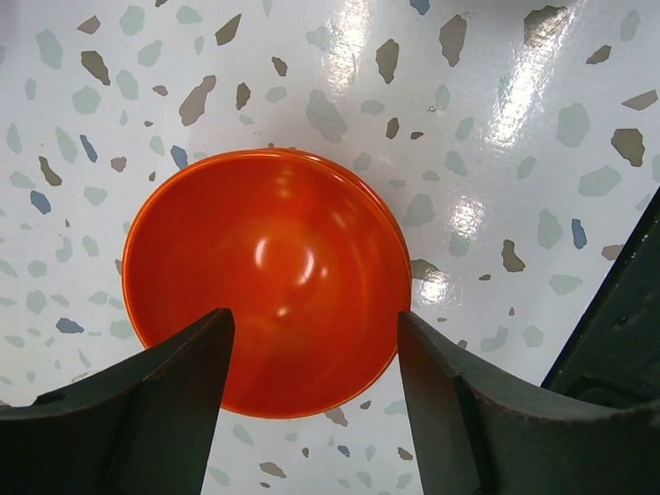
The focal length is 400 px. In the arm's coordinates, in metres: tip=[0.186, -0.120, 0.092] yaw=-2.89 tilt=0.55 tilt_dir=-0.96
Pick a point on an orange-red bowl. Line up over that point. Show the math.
Orange-red bowl: at (266, 279)
Going straight down, the gripper lands at: (335, 277)
Gap right in the image: about -0.034 m
Gap up in the image: about -0.005 m
Image right, in the arm's axes = (cos(yaw), sin(yaw)) = (cos(-2.89), sin(-2.89)) = (-0.969, -0.249)
Image up, in the arm's axes = (-sin(yaw), cos(yaw)) = (0.249, -0.969)
Move = gap right * image right + gap up * image up = -0.034 * (-0.969, -0.249) + (-0.005) * (0.249, -0.969) = (0.032, 0.013) m
New position = tip + move = (0.186, -0.120) + (0.032, 0.013) = (0.218, -0.107) m
Distance to move = sqrt(0.032^2 + 0.013^2) = 0.035 m
Already lined up (within 0.02 m)? 0.035 >= 0.02, so no
